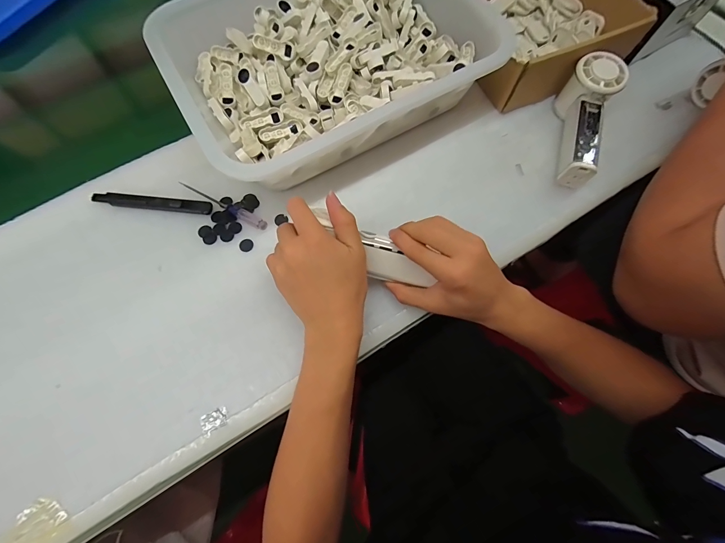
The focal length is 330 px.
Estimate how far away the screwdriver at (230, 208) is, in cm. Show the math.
Opposite edges: (179, 183), (267, 223)
Physical size across the view ≈ 10.9 cm
Size in pixels = sqrt((267 - 179)^2 + (223 - 183)^2) = 97 px
Distance from the camera = focal length * physical size / size in pixels = 330 * 10.9 / 97 = 37.1 cm
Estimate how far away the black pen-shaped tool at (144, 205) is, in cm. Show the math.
Opposite edges: (91, 197), (212, 209)
Physical size across the view ≈ 13.7 cm
Size in pixels = sqrt((212 - 91)^2 + (209 - 197)^2) = 122 px
Distance from the camera = focal length * physical size / size in pixels = 330 * 13.7 / 122 = 37.1 cm
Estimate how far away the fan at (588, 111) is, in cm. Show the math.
Opposite edges: (605, 51), (559, 185)
Physical size across the view ≈ 16.6 cm
Size in pixels = sqrt((605 - 559)^2 + (185 - 51)^2) = 142 px
Distance from the camera = focal length * physical size / size in pixels = 330 * 16.6 / 142 = 38.6 cm
